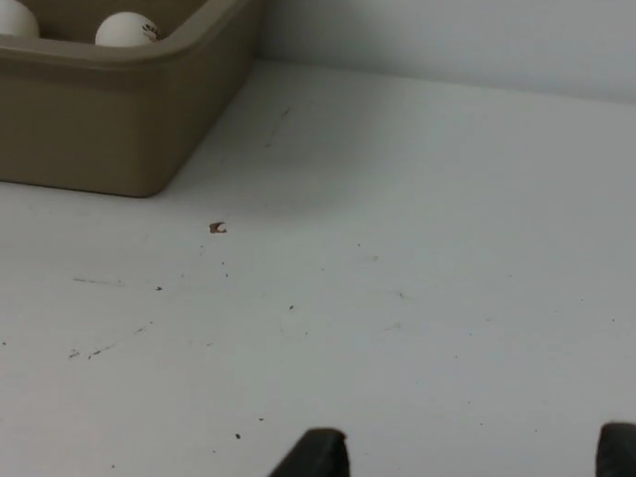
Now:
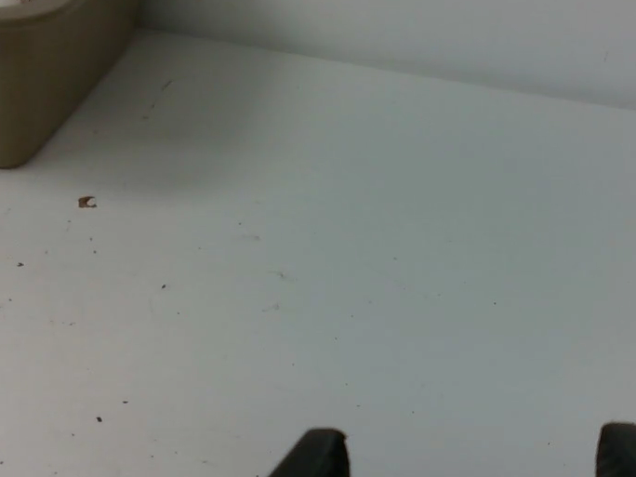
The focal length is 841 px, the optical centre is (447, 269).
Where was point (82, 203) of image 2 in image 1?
[213, 228]
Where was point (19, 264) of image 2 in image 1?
[157, 288]
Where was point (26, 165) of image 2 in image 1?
[160, 194]
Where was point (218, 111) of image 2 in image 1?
[333, 136]
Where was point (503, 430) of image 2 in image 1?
hidden
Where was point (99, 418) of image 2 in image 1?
[237, 436]
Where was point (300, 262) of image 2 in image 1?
[418, 282]
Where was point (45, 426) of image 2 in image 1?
[186, 443]
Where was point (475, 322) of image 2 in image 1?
[594, 339]
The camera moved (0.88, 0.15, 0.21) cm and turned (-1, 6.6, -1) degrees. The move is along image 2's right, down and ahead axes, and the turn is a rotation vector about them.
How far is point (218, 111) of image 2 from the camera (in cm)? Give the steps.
Same point in image 1: (333, 136)
Lens distortion: small
Corrected for the turn = (333, 136) rotated by (1, -6.6, 1) degrees = (234, 115)
Shift in x = 234 - 218 = 16 px
Pixels from centre = 234 - 447 = -213 px
Depth = (focal length × move right - pixels from centre × move ahead) / shift = (841 × 0.88 - (-213) × 0.21) / 16 = (740.08 - (-44.73)) / 16 = 784.81 / 16 = 49.1 cm
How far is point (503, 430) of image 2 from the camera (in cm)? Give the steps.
Same point in image 1: hidden, so can't triangulate
Depth ≈ 33.0 cm
